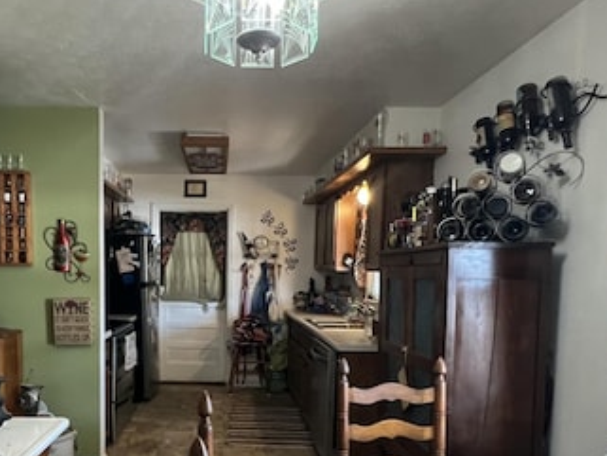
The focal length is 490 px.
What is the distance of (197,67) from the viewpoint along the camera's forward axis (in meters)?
2.84

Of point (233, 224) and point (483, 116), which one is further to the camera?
point (233, 224)

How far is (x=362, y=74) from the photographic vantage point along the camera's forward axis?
3.14 metres

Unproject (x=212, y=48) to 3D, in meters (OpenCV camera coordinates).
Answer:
(-0.32, -0.57, 1.69)

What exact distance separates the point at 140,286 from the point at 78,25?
2.89 m

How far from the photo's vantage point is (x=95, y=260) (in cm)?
315

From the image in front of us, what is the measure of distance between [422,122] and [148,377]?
11.7ft

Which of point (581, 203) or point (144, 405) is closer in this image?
point (581, 203)

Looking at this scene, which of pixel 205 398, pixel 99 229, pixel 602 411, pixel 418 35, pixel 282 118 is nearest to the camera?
pixel 205 398

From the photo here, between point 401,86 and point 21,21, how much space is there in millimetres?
2191

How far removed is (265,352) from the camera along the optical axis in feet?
18.1

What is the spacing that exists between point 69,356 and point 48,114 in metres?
1.65

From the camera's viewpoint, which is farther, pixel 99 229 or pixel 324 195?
pixel 324 195

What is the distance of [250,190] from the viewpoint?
19.7 feet

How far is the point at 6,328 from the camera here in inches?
117

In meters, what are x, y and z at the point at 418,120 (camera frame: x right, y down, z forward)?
(0.74, -0.70, 3.82)

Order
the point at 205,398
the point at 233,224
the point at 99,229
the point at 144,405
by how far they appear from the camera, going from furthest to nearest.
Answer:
the point at 233,224, the point at 144,405, the point at 99,229, the point at 205,398

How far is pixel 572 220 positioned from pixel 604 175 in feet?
0.84

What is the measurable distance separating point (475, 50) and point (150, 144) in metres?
2.71

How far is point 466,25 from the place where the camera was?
265cm

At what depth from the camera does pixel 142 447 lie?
3545mm

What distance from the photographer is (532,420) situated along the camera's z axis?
251cm

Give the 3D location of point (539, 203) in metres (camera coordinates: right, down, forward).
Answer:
(1.07, -0.08, 2.63)
